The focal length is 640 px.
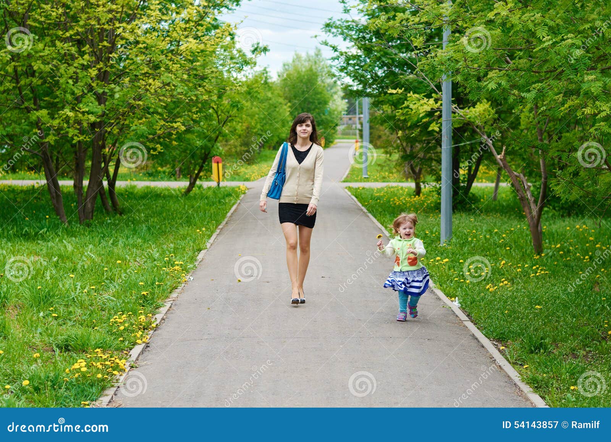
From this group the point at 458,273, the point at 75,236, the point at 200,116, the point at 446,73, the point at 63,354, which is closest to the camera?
the point at 63,354

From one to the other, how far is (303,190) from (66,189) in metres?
17.5

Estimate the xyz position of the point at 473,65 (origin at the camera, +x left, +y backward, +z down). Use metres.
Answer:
(-1.62, -6.19, -1.50)

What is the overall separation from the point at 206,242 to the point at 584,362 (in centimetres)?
725

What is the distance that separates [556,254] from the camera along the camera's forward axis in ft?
35.8

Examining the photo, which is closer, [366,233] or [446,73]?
[446,73]

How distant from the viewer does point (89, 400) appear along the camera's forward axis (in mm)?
4574

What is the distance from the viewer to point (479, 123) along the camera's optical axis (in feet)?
35.7

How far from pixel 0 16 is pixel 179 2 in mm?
3629

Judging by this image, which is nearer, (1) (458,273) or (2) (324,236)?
(1) (458,273)

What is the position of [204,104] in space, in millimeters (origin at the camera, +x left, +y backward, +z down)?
(2444, -15562, -2829)

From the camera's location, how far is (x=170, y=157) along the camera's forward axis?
1817 centimetres

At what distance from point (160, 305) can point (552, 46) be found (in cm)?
483

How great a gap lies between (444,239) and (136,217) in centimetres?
712

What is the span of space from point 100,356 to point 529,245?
8.50 m

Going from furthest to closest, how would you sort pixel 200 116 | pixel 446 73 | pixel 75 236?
1. pixel 200 116
2. pixel 75 236
3. pixel 446 73

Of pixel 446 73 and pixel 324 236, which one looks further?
pixel 324 236

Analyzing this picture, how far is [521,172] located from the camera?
1527cm

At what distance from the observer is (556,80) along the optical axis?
18.5 feet

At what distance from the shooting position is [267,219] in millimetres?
15055

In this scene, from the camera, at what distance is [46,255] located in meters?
9.75

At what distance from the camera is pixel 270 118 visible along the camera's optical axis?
129 feet

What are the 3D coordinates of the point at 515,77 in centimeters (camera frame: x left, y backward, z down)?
(-195, -595, -133)
